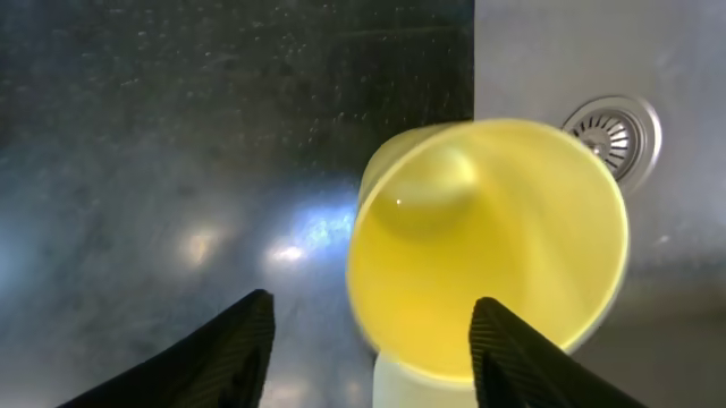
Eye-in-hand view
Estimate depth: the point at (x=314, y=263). 17.7 cm.
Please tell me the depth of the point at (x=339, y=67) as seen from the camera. 15.5 cm.
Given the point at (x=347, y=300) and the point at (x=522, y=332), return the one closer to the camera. The point at (x=522, y=332).
